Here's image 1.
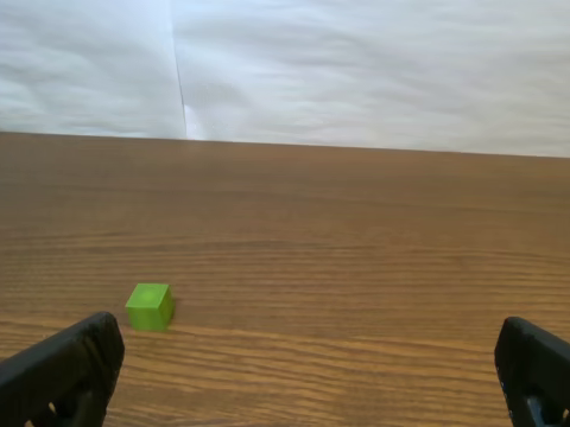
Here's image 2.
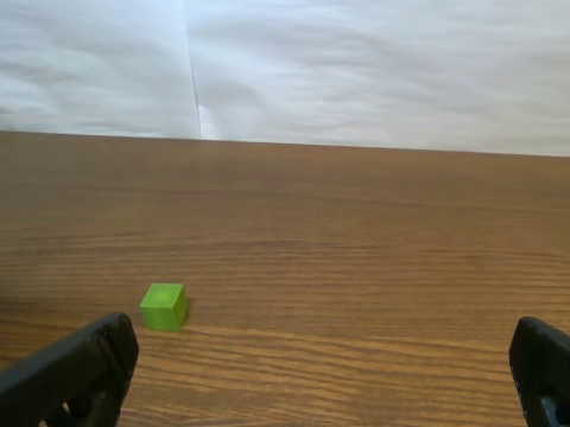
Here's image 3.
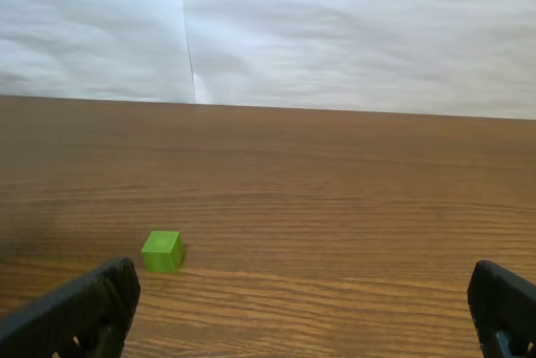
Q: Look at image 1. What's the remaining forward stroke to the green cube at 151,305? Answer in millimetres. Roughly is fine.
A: Approximately 154 millimetres.
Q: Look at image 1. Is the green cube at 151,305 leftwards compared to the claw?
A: yes
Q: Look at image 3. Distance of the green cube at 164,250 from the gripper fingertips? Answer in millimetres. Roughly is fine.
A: That's about 234 millimetres.
